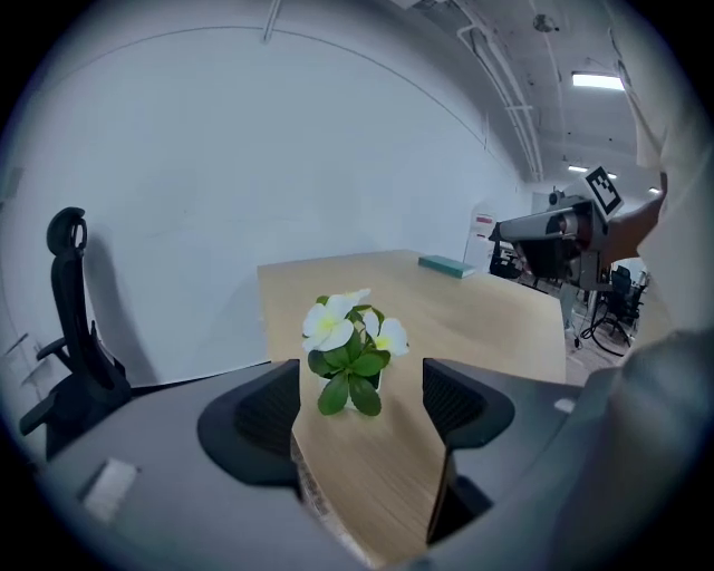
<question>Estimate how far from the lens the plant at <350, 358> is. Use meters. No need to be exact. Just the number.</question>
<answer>0.13</answer>
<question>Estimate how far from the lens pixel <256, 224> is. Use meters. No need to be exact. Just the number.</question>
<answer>0.69</answer>
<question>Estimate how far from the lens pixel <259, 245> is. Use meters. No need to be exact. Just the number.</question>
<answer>0.73</answer>
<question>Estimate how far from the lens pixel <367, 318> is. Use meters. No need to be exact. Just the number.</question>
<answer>0.15</answer>
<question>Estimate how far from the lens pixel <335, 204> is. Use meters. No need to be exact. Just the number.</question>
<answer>0.86</answer>
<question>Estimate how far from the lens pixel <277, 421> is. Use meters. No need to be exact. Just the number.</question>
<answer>0.06</answer>
